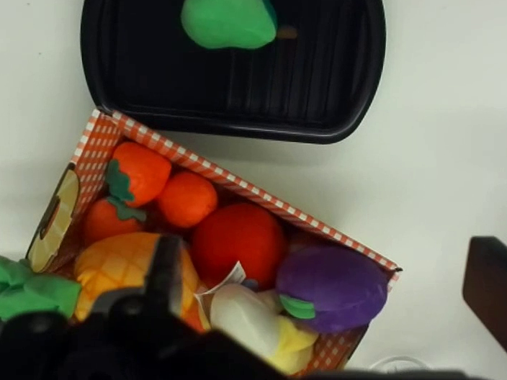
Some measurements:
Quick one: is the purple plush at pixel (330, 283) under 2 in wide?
No
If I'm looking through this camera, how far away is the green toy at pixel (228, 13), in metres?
0.419 m
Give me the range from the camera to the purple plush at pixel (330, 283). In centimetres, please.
39.6 cm
